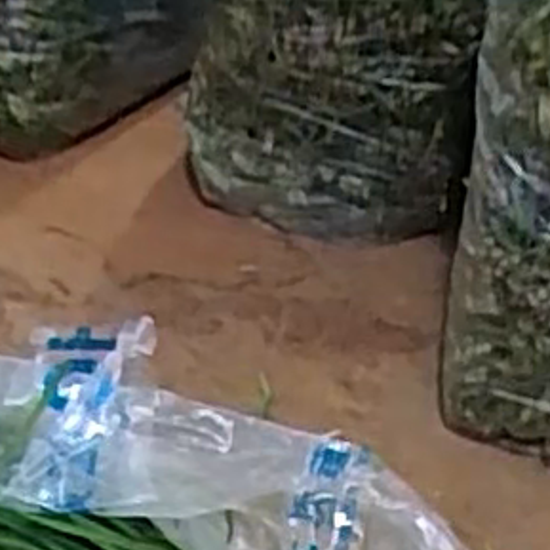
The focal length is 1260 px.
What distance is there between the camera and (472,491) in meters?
1.266

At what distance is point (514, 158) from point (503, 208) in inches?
2.47

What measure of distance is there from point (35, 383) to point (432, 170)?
2.664 feet

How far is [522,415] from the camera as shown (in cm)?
126.8

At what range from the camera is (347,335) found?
1.498 meters

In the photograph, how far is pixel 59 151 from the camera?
1.796 m

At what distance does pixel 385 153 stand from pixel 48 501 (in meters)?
0.843

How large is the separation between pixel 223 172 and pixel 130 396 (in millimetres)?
832

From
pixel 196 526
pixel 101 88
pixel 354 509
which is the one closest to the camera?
pixel 354 509

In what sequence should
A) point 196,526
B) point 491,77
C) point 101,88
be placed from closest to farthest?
point 196,526 → point 491,77 → point 101,88

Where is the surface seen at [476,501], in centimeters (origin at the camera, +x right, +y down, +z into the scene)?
(20.4, 22.9, 125.4)

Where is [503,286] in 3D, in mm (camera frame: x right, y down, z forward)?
(220, 11, 1201)

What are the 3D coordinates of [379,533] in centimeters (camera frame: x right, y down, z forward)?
(7.0, 17.4, 83.6)

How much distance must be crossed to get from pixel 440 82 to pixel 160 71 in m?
0.535

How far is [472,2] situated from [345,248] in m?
0.417

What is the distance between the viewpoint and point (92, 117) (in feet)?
5.891

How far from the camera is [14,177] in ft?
5.746

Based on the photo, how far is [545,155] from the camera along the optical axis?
3.725ft

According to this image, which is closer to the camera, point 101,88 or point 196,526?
point 196,526

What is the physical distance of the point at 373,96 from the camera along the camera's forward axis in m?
1.526

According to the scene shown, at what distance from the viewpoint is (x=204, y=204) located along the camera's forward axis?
1726mm
